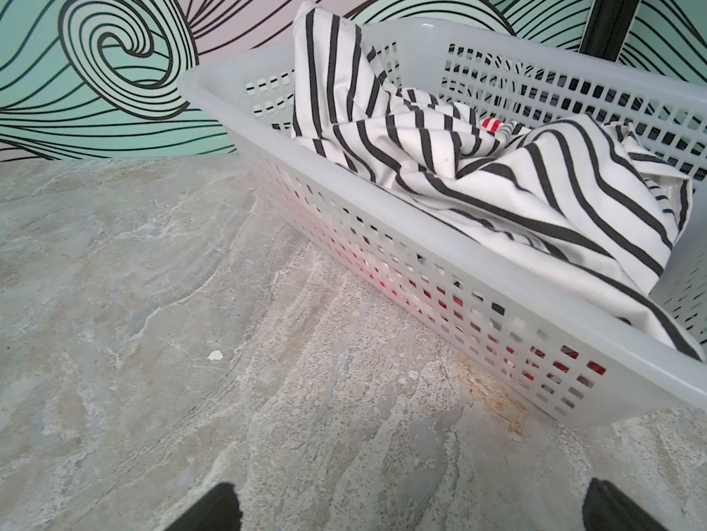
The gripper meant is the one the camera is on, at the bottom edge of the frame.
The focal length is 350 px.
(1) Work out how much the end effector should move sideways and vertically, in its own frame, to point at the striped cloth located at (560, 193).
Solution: 9.0 cm to the right; 5.0 cm up
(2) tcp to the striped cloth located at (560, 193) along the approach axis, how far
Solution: about 14.5 cm
